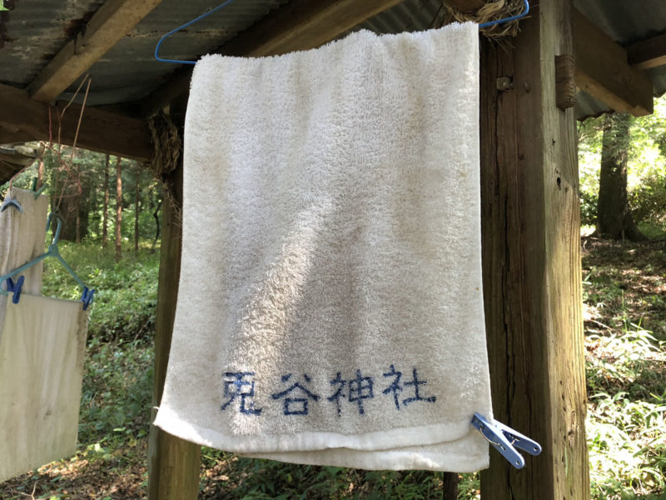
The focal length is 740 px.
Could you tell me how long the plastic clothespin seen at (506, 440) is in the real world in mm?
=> 76mm
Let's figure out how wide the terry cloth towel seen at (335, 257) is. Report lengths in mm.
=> 329mm
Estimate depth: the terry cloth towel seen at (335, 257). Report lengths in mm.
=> 823mm
